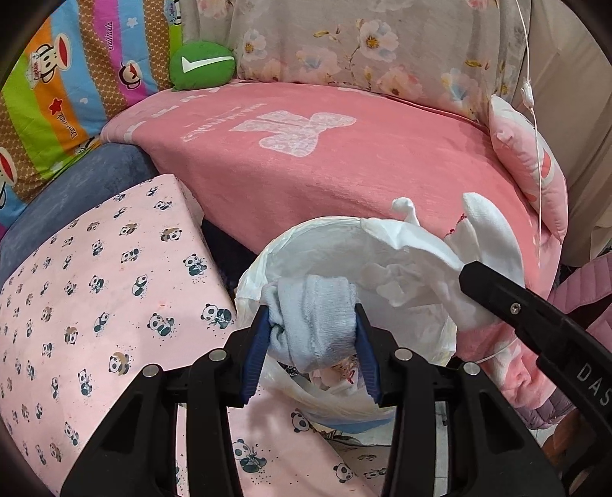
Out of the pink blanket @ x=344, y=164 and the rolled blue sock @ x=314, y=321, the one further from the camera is the pink blanket.
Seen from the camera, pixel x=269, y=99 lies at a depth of 631 mm.
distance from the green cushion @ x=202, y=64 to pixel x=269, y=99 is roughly 588 mm
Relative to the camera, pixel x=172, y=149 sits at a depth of 456 mm.
